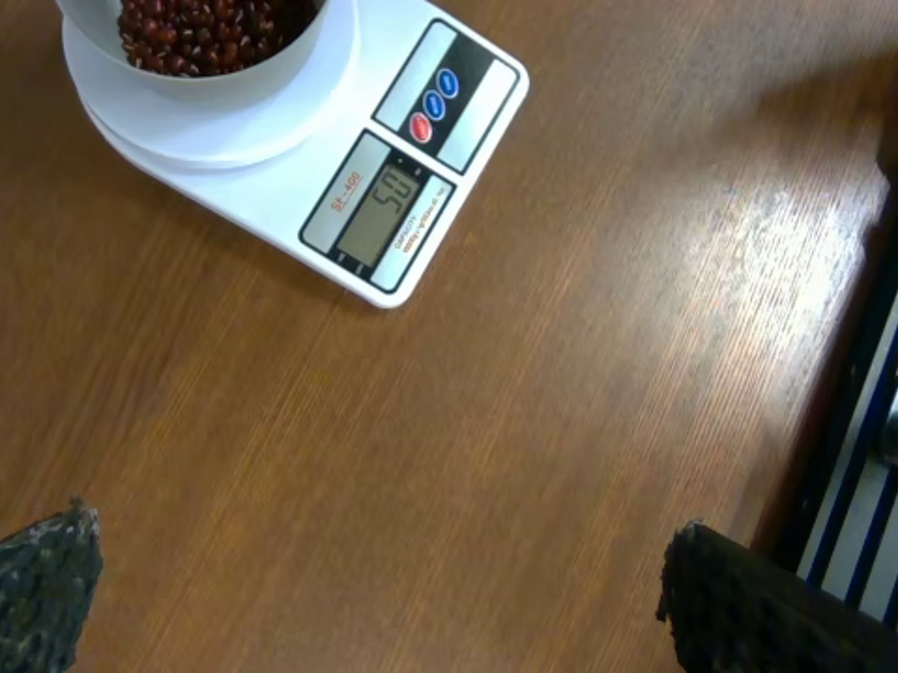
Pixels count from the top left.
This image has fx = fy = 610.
The scale at (283, 167), left of the hand or right of it?
I'd say left.
Work out how far the scale at (283, 167) is from the camera's viewpoint. Use cm.
I'd estimate 30.0 centimeters.
To get the scale at (283, 167) straight ahead of the gripper, up or down in its camera view?
Up, in the camera frame.
